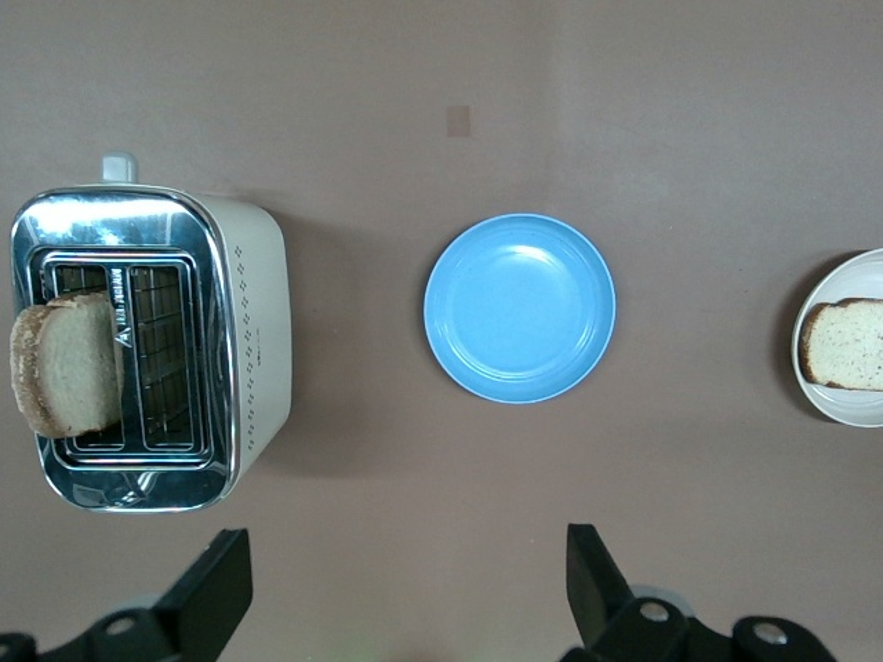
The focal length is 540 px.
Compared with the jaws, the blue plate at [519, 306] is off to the right.
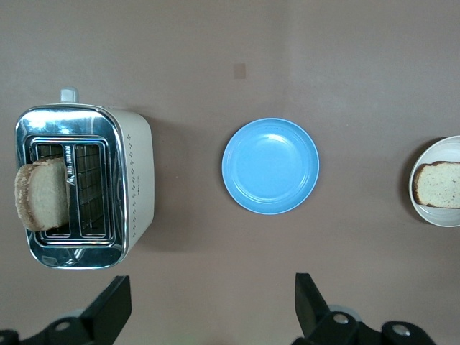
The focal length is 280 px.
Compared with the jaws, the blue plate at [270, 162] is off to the right.
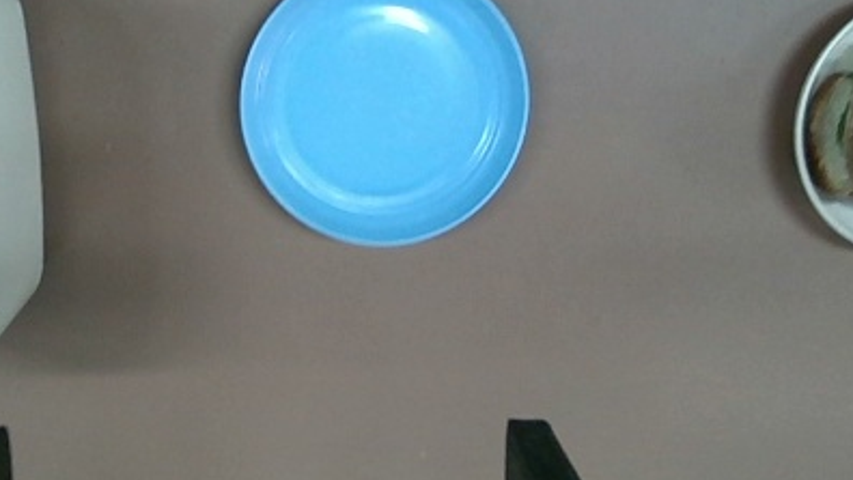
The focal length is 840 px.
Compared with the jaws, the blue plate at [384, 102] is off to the right.
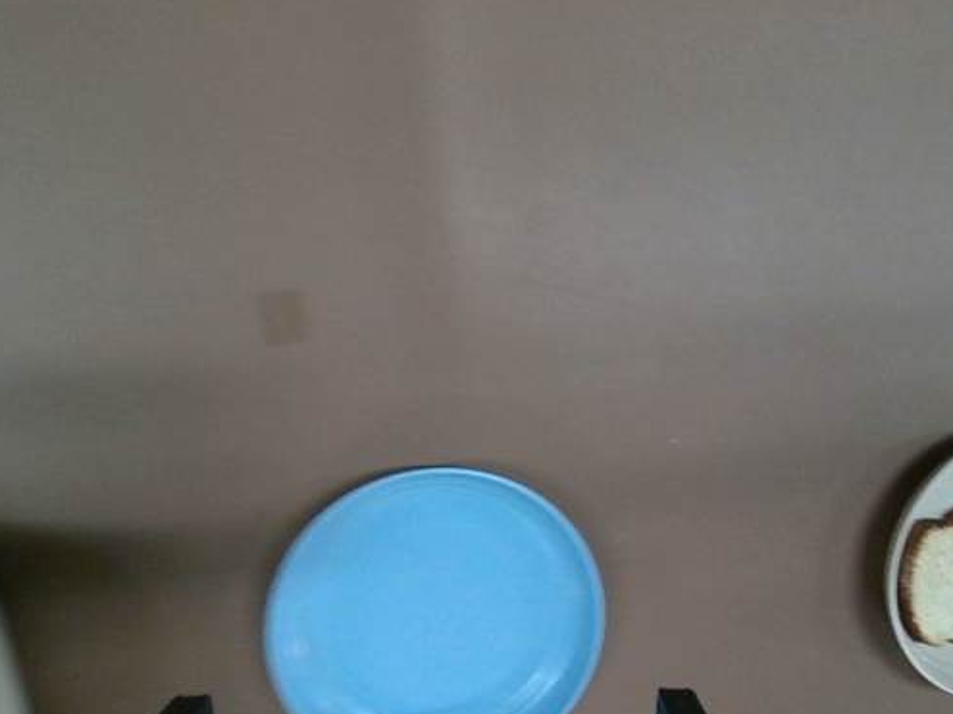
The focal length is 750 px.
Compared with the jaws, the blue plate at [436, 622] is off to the left.
